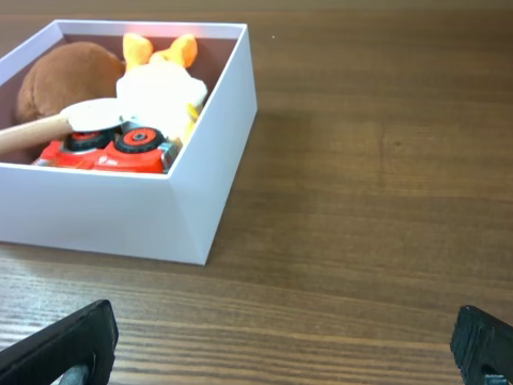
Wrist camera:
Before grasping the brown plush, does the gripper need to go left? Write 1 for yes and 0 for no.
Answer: 1
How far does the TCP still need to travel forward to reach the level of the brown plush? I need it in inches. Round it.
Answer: 9 in.
